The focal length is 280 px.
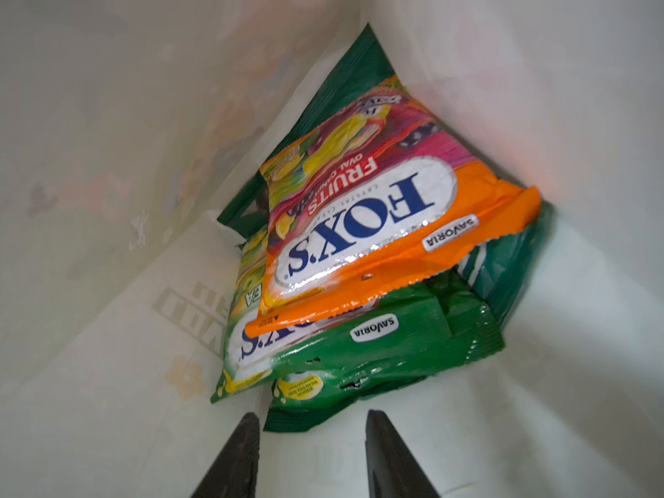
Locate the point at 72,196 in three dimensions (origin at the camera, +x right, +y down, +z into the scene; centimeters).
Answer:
(-11.5, -2.1, 11.7)

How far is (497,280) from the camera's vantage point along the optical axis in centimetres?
12.7

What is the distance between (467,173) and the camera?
0.412ft

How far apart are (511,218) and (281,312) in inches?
4.37

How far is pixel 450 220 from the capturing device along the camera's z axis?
12.2 centimetres

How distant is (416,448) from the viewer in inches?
5.25

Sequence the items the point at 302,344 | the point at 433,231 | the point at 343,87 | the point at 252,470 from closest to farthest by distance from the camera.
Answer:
the point at 252,470 < the point at 433,231 < the point at 302,344 < the point at 343,87

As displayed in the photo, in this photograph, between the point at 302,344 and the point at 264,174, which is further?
the point at 264,174

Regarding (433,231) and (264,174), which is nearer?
(433,231)

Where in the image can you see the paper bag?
(79, 388)

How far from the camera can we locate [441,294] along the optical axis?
0.446ft

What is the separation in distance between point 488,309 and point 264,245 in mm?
162

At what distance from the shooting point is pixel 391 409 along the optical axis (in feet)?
0.50

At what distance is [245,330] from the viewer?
16.4 centimetres

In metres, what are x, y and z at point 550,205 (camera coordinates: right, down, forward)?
(0.084, -0.015, 0.115)

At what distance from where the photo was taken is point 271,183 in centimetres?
22.3

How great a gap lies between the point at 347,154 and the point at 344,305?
84 mm

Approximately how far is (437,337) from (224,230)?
0.733 ft
